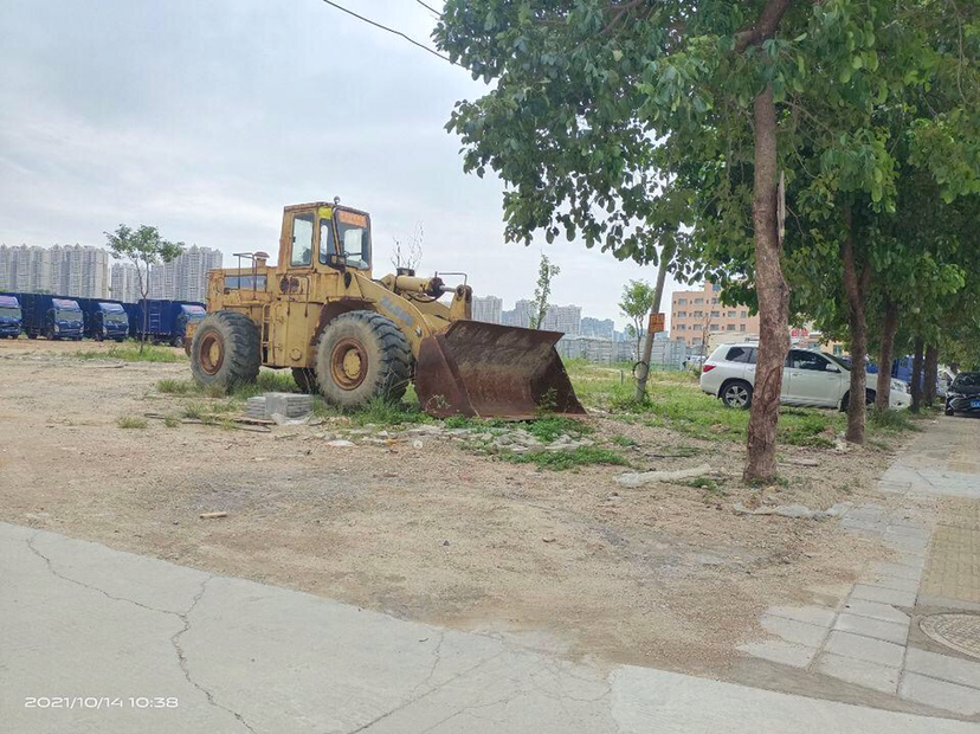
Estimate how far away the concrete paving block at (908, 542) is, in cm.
664.6
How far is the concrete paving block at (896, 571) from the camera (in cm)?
572.9
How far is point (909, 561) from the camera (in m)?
6.062
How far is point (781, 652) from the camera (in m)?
4.070
